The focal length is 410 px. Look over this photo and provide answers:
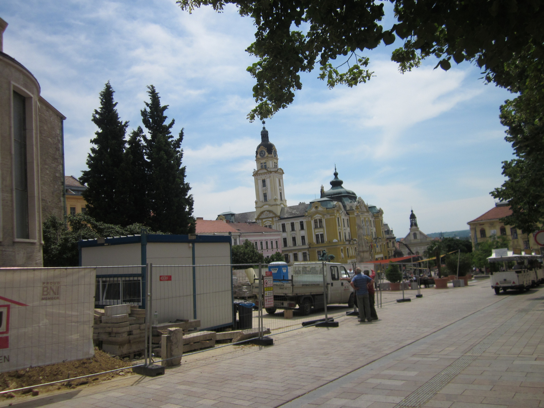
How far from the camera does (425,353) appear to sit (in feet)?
26.0

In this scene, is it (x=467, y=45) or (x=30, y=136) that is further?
(x=30, y=136)

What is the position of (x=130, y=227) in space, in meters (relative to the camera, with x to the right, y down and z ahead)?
(-8.84, 1.49, 25.83)

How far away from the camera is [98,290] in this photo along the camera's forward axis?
34.3 ft

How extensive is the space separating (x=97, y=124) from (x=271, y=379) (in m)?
27.3

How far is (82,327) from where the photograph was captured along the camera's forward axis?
6859 millimetres

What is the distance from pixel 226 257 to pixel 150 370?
617 cm

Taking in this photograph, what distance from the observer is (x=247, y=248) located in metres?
53.9

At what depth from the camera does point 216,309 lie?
11609 millimetres

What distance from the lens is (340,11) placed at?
596 centimetres

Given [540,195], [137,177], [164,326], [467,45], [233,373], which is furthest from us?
[137,177]

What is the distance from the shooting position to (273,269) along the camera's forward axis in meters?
16.7

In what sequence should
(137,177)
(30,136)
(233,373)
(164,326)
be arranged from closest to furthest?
(233,373), (164,326), (30,136), (137,177)

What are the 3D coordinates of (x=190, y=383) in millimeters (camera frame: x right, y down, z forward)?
(-1281, 2816, 6527)

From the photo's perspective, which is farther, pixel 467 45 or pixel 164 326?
pixel 164 326

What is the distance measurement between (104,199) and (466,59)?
2659 cm

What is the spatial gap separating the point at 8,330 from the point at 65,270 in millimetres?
1186

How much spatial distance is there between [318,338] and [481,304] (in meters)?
10.1

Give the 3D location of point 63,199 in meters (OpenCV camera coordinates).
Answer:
(-14.19, -0.31, 28.28)

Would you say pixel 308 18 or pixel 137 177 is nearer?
pixel 308 18

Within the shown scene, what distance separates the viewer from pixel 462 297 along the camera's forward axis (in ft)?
70.0

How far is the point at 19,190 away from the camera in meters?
14.5

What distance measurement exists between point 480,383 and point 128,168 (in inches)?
1050
